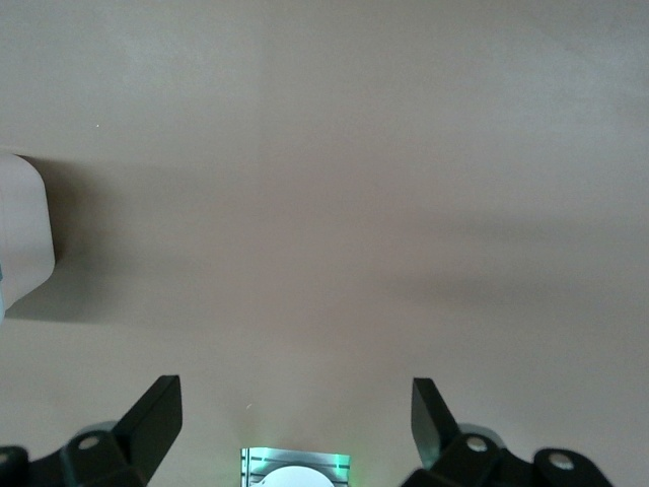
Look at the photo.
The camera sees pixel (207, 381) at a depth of 65.3 centimetres.
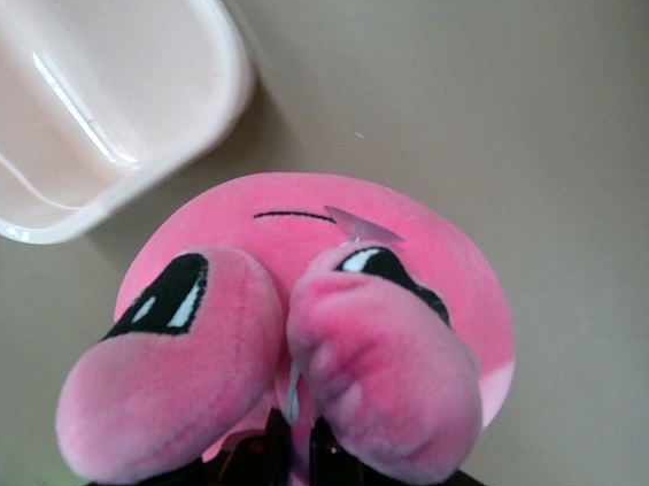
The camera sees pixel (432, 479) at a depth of 9.0 centimetres.
